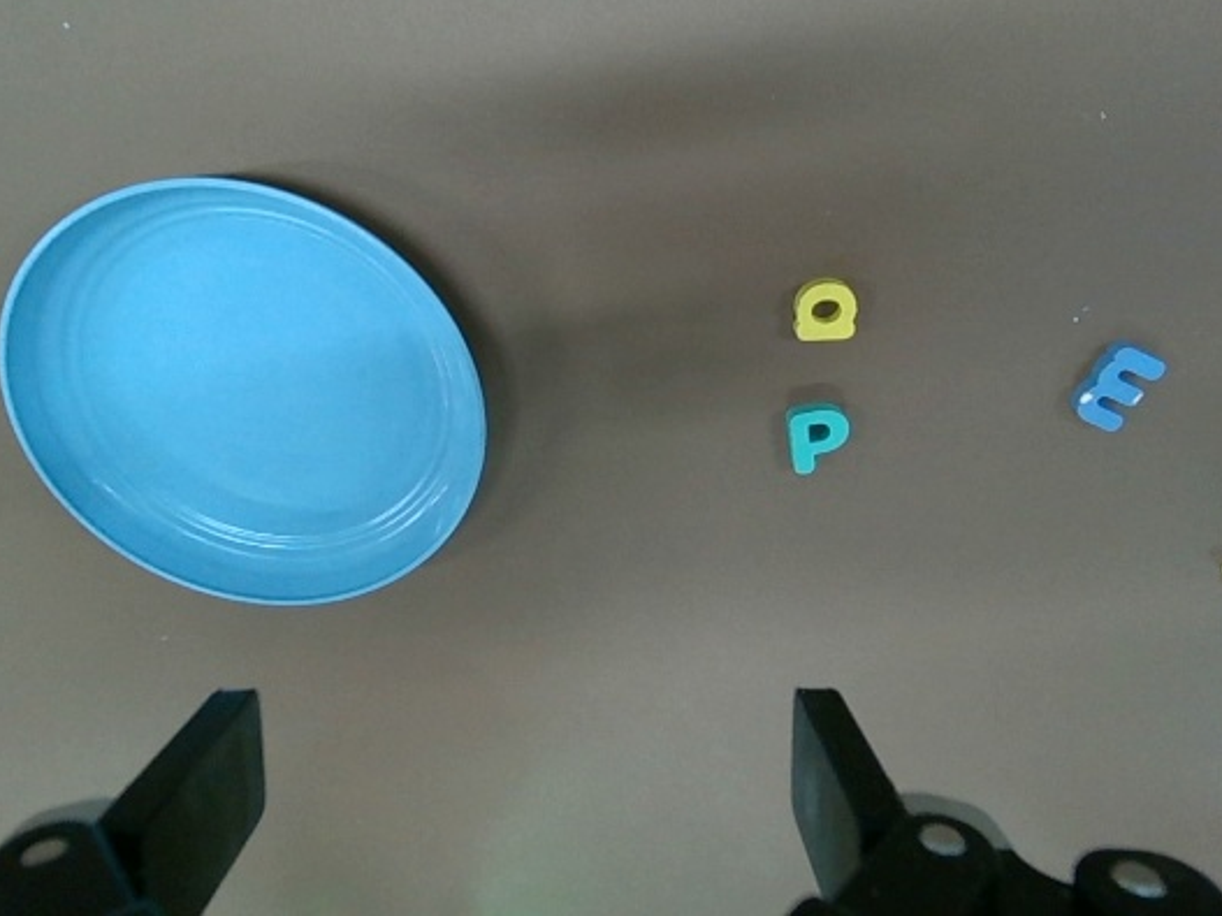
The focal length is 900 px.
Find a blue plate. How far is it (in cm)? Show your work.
Location: (242, 393)
Endpoints: (9, 291), (474, 490)
Size in the image = √((474 - 9)² + (490 - 291)²) = 506 px
Real size ≈ 19.6 cm
Depth = focal length · real size / size in the image = 900 · 19.6 / 506 = 34.9 cm
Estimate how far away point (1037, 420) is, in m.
0.389
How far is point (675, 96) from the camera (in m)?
0.333
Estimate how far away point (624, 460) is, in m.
0.401
